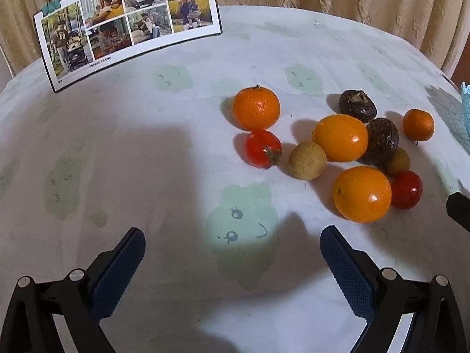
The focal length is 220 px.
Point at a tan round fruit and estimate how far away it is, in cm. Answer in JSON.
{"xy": [308, 158], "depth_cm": 13.7}
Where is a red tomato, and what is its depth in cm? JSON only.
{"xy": [262, 147], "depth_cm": 14.3}
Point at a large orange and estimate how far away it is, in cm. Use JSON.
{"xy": [361, 190], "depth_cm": 11.3}
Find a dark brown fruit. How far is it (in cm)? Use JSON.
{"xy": [355, 104], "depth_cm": 17.9}
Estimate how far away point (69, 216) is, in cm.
13.1
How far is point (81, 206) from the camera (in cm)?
13.7
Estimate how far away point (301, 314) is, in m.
0.098
